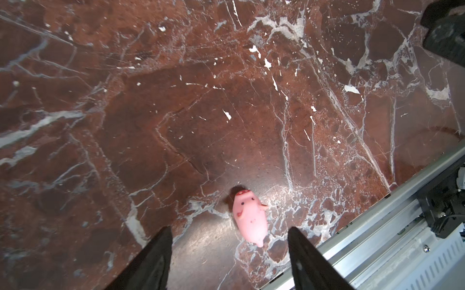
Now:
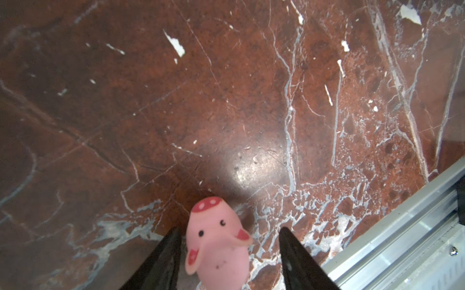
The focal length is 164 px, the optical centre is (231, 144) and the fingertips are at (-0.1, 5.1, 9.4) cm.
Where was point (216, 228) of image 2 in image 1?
[250, 201]
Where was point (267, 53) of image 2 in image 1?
[270, 115]
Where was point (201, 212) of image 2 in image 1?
[241, 195]
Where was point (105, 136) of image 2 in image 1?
[195, 156]
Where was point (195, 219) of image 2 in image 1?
[238, 198]
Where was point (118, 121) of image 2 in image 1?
[201, 150]
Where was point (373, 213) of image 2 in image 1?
[350, 211]
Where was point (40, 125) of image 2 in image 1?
[171, 151]
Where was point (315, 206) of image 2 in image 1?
[306, 202]
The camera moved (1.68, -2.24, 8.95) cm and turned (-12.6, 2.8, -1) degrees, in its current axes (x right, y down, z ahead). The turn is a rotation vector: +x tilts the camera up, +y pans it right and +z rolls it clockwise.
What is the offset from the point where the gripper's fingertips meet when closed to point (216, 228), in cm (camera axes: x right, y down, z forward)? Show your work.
In image 1: (250, 201)
Lens distortion: small
With the camera's turn undone = (250, 201) rotated by (12.6, -2.8, 1) degrees = (241, 163)
Parallax in y = 163 - 228 = -65 px
Pixels from centre = 163 - 144 = 19 px
Depth = (focal length × move down - pixels from centre × move ahead) / parallax = (164 × (-2.24) - 19 × 8.95) / (-65) = (-367.36 - 170.05) / (-65) = -537.41 / (-65) = 8.3 cm
Right of the camera ≈ -0.8 cm
Down from the camera ≈ 4.0 cm
From the fingertips = (right, down, depth) - fingertips = (-0.8, 4.0, 8.3) - (-0.1, 5.1, 9.4) = (-0.7, -1.1, -1.1) cm
If I closed now, would that point be between the fingertips? maybe
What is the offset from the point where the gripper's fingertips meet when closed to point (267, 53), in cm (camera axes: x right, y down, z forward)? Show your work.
In image 1: (270, 115)
Lens distortion: small
With the camera's turn undone = (270, 115) rotated by (12.6, -2.8, 1) degrees = (265, 77)
Parallax in y = 77 - 53 = 24 px
Pixels from centre = 77 - 144 = -67 px
Depth = (focal length × move down - pixels from centre × move ahead) / parallax = (164 × (-2.24) - (-67) × 8.95) / 24 = (-367.36 - (-599.65)) / 24 = 232.29 / 24 = 9.7 cm
Right of the camera ≈ 2.1 cm
Down from the camera ≈ -5.1 cm
From the fingertips = (right, down, depth) - fingertips = (2.1, -5.1, 9.7) - (-0.1, 5.1, 9.4) = (2.2, -10.2, 0.3) cm
If I closed now, would that point be between the fingertips? no
